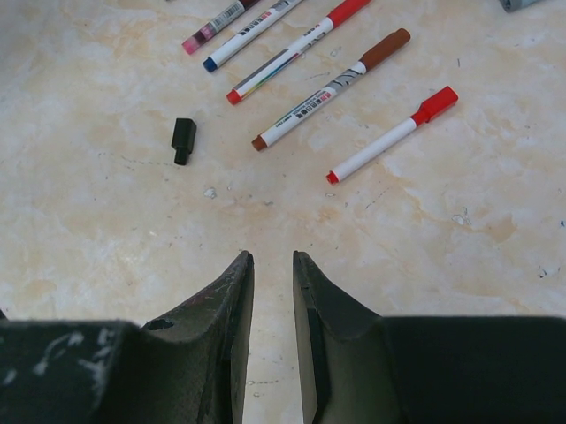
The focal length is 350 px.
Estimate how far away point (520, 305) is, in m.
0.210
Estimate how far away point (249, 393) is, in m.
0.215
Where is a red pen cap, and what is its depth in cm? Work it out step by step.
Pixel: (445, 99)
Edge pixels: (414, 120), (454, 93)
Size in the image = √((454 − 414)² + (120 − 93)²) = 48 px
True size ≈ 3.2 cm
Distance from the camera = focal length × true size / size in the image = 350 × 3.2 / 48 = 23.3 cm
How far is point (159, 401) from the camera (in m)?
0.047
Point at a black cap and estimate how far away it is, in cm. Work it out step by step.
Pixel: (186, 127)
Edge pixels: (179, 164), (187, 118)
Size in the image = √((187 − 179)² + (164 − 118)²) = 47 px
True size ≈ 3.4 cm
Distance from the camera = focal length × true size / size in the image = 350 × 3.4 / 47 = 25.3 cm
